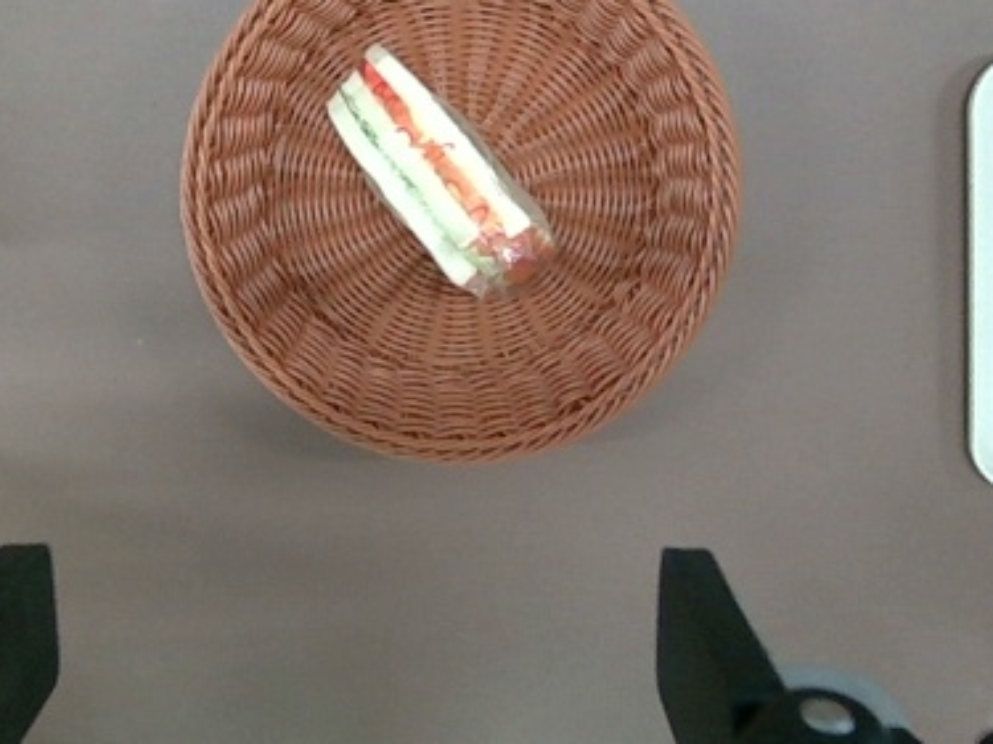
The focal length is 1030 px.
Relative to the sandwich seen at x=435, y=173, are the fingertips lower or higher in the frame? Lower
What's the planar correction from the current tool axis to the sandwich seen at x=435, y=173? Right: 1.1 centimeters, up: 2.6 centimeters
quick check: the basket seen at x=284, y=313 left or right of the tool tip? Left
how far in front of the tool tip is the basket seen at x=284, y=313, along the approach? Around 41.1 centimeters
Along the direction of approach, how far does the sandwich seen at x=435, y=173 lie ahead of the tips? Around 33.4 centimeters
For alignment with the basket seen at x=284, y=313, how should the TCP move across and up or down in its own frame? Left: 7.4 centimeters, down: 6.1 centimeters
